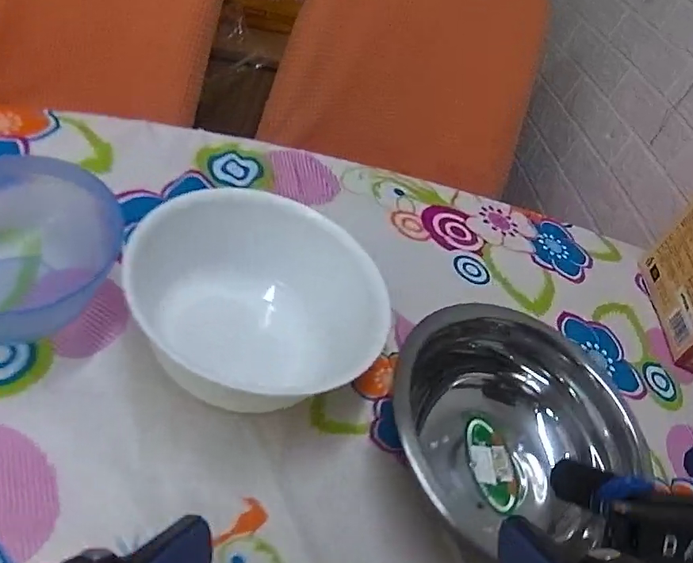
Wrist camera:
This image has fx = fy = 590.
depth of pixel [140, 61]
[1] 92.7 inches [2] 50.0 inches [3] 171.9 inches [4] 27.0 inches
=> 4
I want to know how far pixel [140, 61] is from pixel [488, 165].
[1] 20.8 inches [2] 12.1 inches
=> 1
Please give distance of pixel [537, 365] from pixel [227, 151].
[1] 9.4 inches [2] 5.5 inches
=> 1
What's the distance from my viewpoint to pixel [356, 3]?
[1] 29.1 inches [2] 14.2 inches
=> 1
